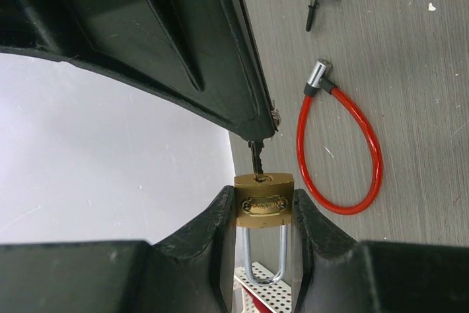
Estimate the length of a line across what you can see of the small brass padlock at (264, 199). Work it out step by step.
Real span ≈ 2.6 cm
Endpoints: (263, 174), (266, 227)
Span in the image = √((266 − 263)² + (227 − 174)²) = 53 px
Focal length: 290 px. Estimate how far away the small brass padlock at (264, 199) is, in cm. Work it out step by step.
Distance from the camera = focal length × real span ÷ span in the image = 290 × 2.6 ÷ 53 = 14.2 cm
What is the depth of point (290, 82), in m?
0.526
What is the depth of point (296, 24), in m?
0.490
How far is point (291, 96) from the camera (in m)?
0.530
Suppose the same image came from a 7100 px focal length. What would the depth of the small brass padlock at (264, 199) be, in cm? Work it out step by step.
Distance from the camera = focal length × real span ÷ span in the image = 7100 × 2.6 ÷ 53 = 348.3 cm
